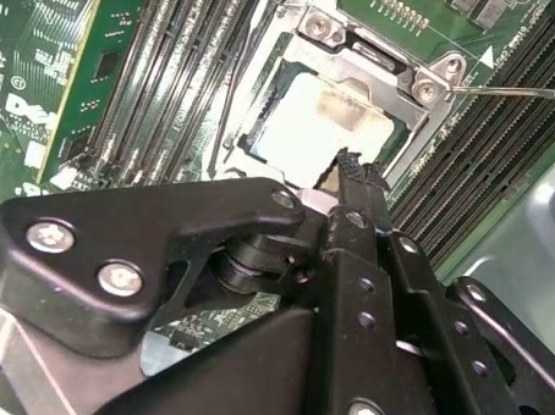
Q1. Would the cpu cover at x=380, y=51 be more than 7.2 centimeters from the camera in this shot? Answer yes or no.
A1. yes

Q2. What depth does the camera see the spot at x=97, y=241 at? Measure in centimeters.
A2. about 7.5 centimeters

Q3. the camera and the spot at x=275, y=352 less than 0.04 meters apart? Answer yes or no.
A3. no

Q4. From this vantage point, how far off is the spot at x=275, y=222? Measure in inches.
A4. about 4.1 inches

